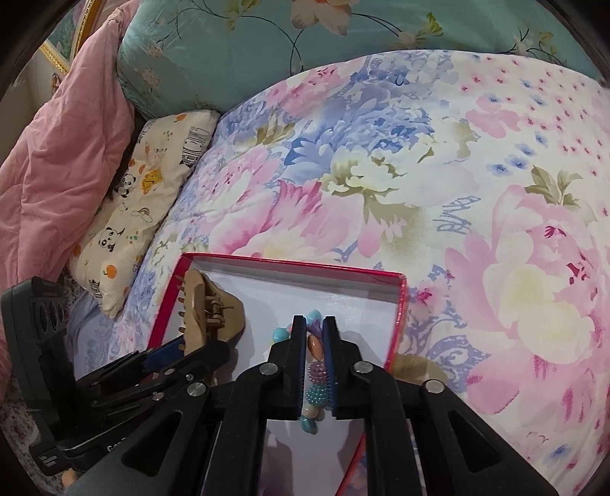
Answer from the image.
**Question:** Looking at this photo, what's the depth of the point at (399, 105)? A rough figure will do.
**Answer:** 18 centimeters

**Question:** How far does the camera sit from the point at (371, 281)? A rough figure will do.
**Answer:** 12 centimeters

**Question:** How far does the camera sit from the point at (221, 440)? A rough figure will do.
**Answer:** 4 centimeters

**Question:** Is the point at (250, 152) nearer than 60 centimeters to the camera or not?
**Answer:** yes

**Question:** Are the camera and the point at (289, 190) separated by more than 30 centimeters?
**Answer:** no

